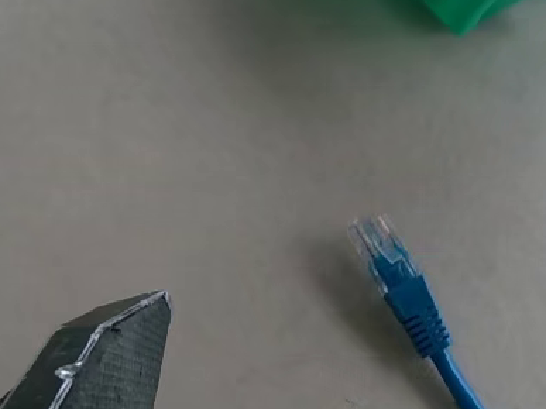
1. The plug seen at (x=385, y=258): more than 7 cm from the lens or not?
Yep
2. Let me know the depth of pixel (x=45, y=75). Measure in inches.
6.9 in
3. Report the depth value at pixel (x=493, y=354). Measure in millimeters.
146 mm
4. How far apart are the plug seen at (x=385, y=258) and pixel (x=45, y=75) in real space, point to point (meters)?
0.116 m
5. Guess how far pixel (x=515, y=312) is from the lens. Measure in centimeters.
15.3 cm
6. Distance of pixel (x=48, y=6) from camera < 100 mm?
Nope
